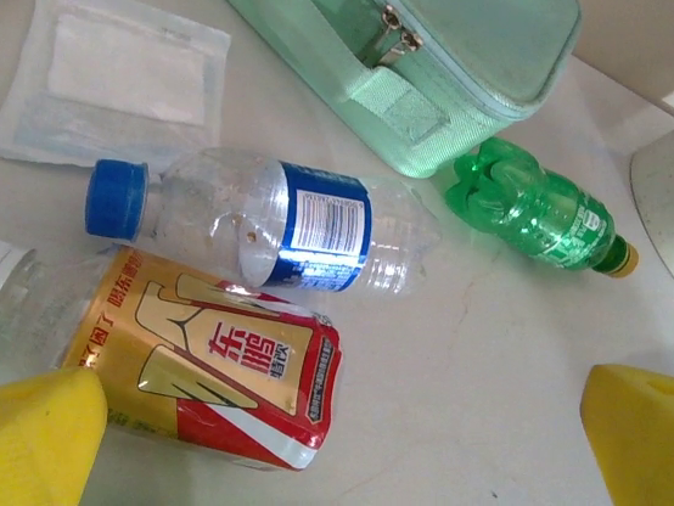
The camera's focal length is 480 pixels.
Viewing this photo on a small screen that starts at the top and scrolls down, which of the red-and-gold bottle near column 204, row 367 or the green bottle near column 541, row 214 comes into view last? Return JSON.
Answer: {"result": "the red-and-gold bottle"}
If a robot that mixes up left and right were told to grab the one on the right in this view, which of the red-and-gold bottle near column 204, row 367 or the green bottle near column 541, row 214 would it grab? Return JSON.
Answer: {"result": "the red-and-gold bottle"}
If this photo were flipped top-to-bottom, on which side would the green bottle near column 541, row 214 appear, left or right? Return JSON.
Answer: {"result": "right"}
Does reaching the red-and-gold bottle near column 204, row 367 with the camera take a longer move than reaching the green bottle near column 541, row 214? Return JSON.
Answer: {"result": "no"}
